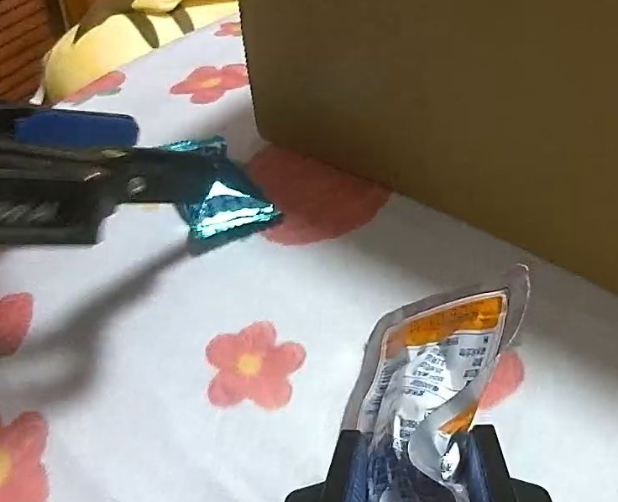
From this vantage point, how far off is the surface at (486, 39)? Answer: 14.3 centimeters
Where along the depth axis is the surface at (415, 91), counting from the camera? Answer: 17.6 centimeters
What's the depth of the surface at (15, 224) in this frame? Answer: 11.5 centimeters
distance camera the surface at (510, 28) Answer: 13.5 centimeters
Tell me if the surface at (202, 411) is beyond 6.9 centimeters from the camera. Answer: yes
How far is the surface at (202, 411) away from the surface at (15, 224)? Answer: 8.1 centimeters
